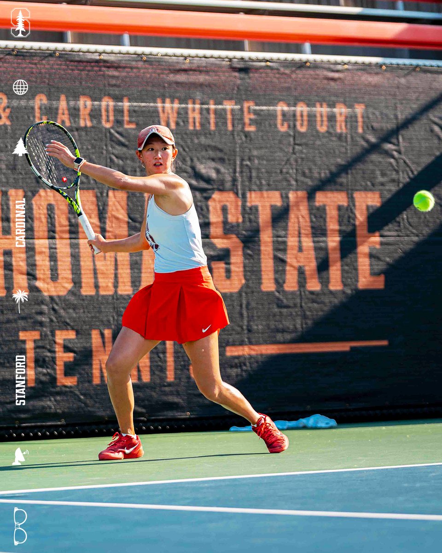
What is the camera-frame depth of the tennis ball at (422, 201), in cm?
1252.4
